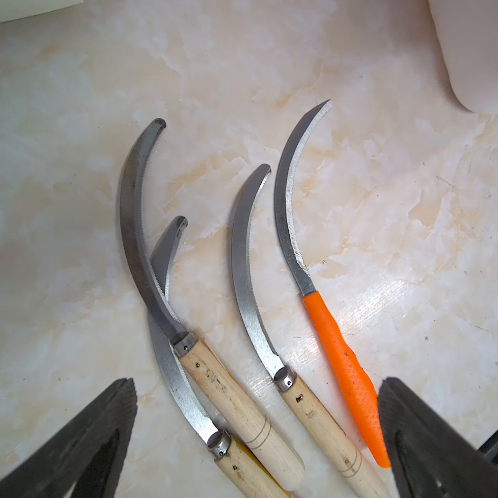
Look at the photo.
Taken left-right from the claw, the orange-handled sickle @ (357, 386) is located 8.5 centimeters to the right.
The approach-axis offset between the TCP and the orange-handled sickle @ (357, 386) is 9.0 centimeters.
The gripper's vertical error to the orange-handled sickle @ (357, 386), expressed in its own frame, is 11.7 centimeters down.
